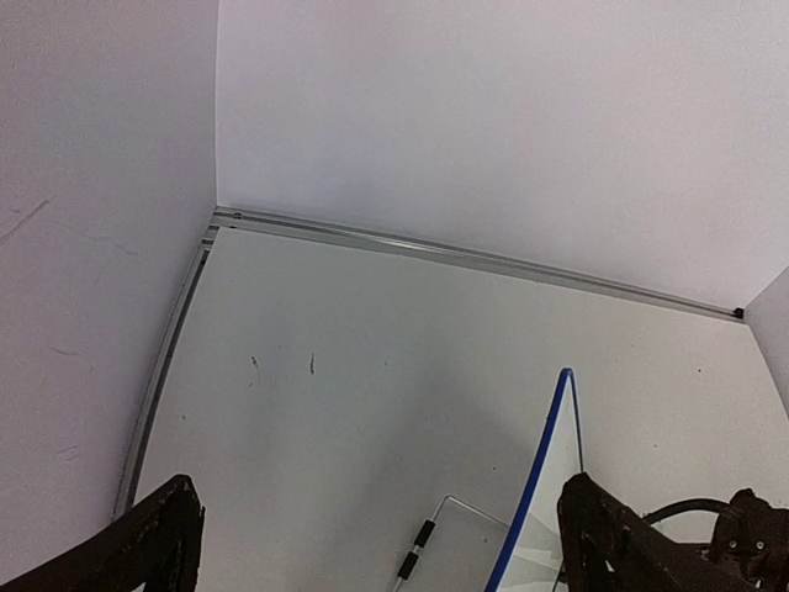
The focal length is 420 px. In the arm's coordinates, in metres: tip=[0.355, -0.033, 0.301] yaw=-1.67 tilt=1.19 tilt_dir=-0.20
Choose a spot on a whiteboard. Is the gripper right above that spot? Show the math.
Whiteboard: at (349, 387)
Going straight down, the gripper lands at: (301, 569)
Gap right in the image ≈ 0.034 m
Gap up in the image ≈ 0.193 m
Image right, in the arm's axes = (cos(yaw), sin(yaw)) = (cos(-1.67), sin(-1.67)) = (-0.099, -0.995)
Image up, in the arm's axes = (-sin(yaw), cos(yaw)) = (0.995, -0.099)
Move = gap right × image right + gap up × image up = 0.034 × (-0.099, -0.995) + 0.193 × (0.995, -0.099) = (0.189, -0.053) m
Target = tip + move = (0.355, -0.033) + (0.189, -0.053) = (0.544, -0.086) m
Distance to move = √(0.189² + (-0.053)²) = 0.196 m
Lined up (within 0.02 m)? 0.196 ≥ 0.02, so no
